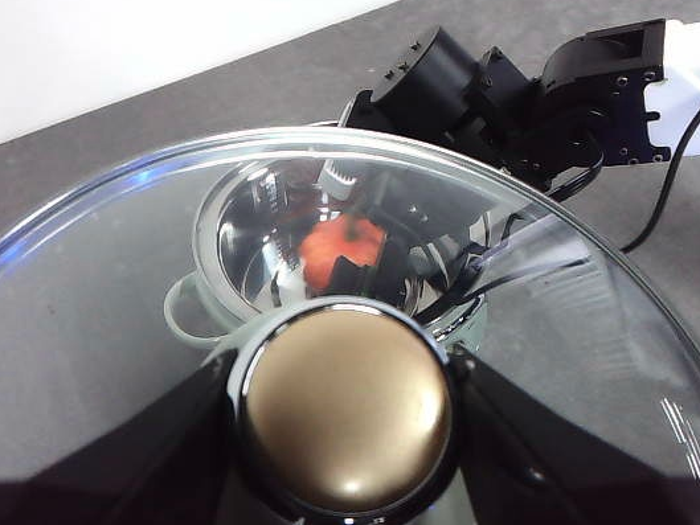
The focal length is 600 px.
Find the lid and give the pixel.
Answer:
(84, 325)

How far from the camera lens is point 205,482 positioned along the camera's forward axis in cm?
10.4

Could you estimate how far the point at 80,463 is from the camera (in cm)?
8.4

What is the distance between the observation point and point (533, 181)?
405mm

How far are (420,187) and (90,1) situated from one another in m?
0.671

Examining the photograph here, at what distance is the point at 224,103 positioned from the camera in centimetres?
80.4

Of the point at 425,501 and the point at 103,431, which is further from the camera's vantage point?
the point at 103,431

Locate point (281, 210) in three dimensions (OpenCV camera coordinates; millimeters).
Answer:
(-24, -18, 211)

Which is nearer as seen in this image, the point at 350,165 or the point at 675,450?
the point at 675,450

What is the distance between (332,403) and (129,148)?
28.68 inches

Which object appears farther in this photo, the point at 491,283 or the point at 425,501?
the point at 491,283

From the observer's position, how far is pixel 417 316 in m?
0.231

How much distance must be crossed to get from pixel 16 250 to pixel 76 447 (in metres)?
0.068

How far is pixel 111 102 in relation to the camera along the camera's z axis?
2.682ft

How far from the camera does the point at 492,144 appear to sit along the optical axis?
39.2cm

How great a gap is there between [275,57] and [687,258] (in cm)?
59.3

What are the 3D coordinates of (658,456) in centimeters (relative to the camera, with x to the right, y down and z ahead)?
(8.7, 5.5, 17.4)

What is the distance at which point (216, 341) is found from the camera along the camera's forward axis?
0.210 m
